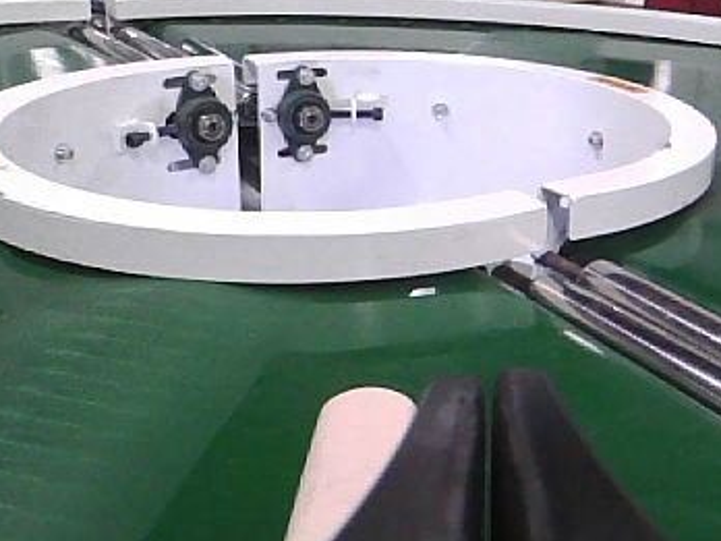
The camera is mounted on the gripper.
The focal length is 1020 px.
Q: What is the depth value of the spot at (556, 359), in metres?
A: About 0.554 metres from the camera.
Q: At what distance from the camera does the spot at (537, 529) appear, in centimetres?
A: It's roughly 8.6 centimetres from the lens.
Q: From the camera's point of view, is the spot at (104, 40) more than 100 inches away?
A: No
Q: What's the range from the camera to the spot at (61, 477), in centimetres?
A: Looks like 46.6 centimetres.
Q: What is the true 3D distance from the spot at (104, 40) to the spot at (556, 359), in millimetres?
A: roughly 1025 millimetres
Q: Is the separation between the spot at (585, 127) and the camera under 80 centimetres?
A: No
